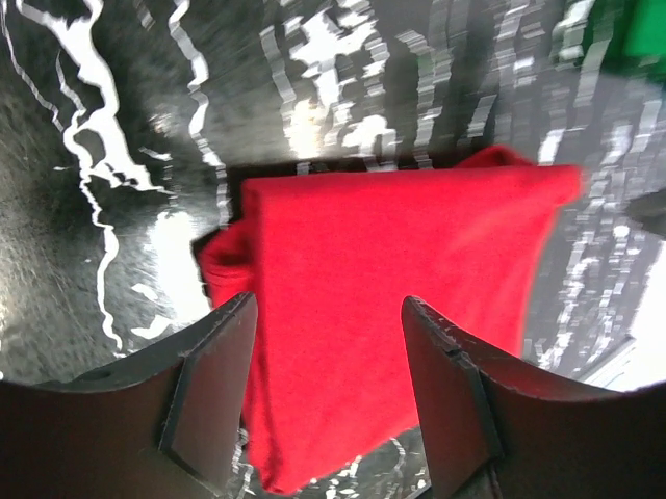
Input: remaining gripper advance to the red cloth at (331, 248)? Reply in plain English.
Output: About 5.0 centimetres along the axis.
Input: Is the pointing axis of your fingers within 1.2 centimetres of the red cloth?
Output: No.
